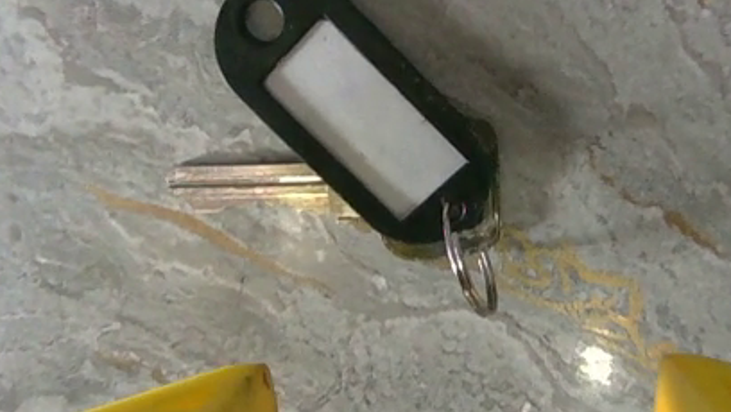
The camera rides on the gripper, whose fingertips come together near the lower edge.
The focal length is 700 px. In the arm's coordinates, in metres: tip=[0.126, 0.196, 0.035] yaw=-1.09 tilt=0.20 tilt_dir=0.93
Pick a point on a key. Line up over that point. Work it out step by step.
Key: at (244, 176)
Where the gripper would land: (477, 309)
Error right in the image ≈ -0.036 m
Error up in the image ≈ 0.023 m
Image right, in the arm's axes = (cos(yaw), sin(yaw)) = (cos(-1.09), sin(-1.09)) = (0.462, -0.887)
Image up, in the arm's axes = (-sin(yaw), cos(yaw)) = (0.887, 0.462)
Move = error right × image right + error up × image up = -0.036 × (0.462, -0.887) + 0.023 × (0.887, 0.462) = (0.004, 0.043) m
Target = tip + move = (0.126, 0.196) + (0.004, 0.043) = (0.130, 0.239) m
Distance to move = √(0.004² + 0.043²) = 0.043 m
Already lined up (within 0.02 m)? 0.043 ≥ 0.02, so no
